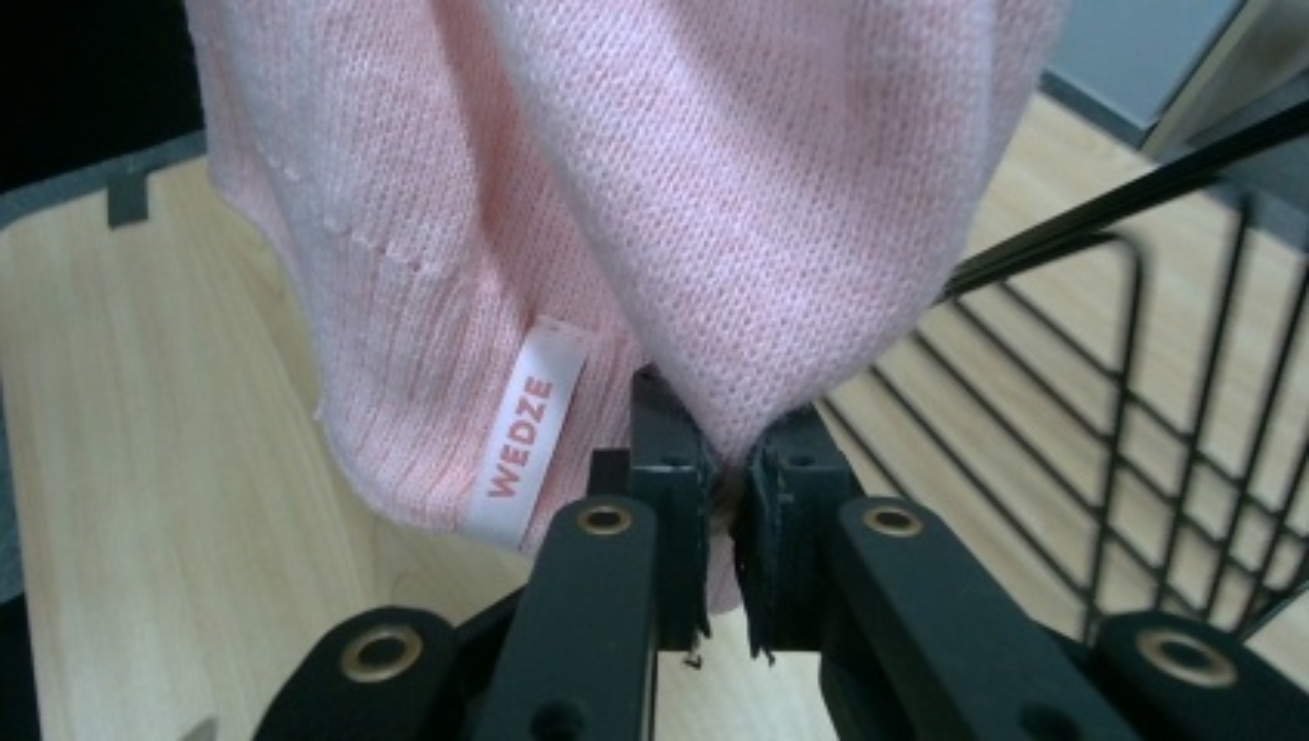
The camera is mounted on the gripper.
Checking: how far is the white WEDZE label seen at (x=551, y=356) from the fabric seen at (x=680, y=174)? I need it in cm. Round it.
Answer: 5
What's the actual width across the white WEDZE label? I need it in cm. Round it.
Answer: 1
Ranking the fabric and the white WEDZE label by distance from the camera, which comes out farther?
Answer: white WEDZE label
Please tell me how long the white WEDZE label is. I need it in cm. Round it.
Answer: 4
